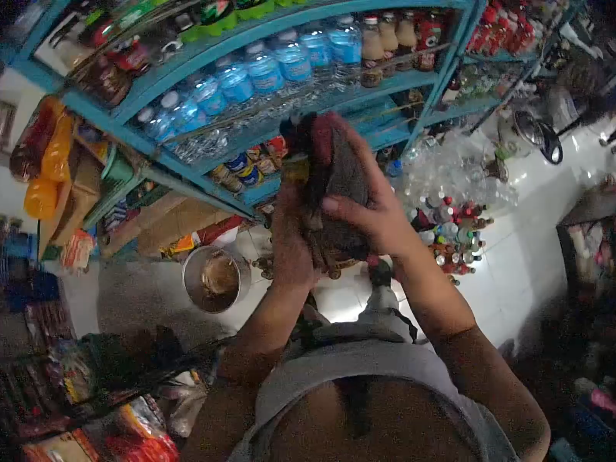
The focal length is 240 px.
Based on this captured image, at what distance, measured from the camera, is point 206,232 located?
1202 millimetres

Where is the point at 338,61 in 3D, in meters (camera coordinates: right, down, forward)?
(0.062, -0.357, 0.401)

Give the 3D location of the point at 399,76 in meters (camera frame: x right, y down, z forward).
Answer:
(0.232, -0.394, 0.476)

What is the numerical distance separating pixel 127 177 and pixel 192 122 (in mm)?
197

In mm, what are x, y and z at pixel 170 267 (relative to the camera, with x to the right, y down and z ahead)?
(-750, 194, 1125)

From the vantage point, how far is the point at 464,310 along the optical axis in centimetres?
23.3

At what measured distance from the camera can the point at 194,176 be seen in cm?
53.6

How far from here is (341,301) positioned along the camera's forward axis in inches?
45.36

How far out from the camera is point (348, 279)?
1.11 meters

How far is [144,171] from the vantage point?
42.6 centimetres

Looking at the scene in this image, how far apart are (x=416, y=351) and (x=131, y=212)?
0.88m

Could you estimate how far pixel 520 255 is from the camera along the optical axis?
1005 millimetres

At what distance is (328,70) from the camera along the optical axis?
16.47 inches

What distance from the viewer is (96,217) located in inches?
17.20
